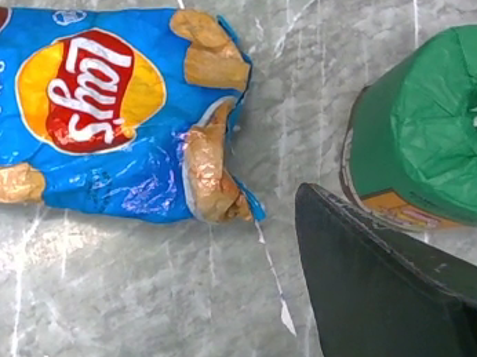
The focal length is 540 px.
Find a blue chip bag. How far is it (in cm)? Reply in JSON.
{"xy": [84, 110], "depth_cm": 33.6}
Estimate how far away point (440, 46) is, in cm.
30.9
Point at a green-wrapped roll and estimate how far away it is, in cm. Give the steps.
Pixel: (430, 159)
Edge pixels: (457, 27), (469, 224)
Span in pixels = √((469 - 457)² + (224 - 27)²) = 197 px
Actual span ≈ 11.3 cm
Depth = focal length × actual span / span in pixels = 540 × 11.3 / 197 = 31.0 cm
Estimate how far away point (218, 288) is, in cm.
37.4
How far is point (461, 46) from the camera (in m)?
0.31
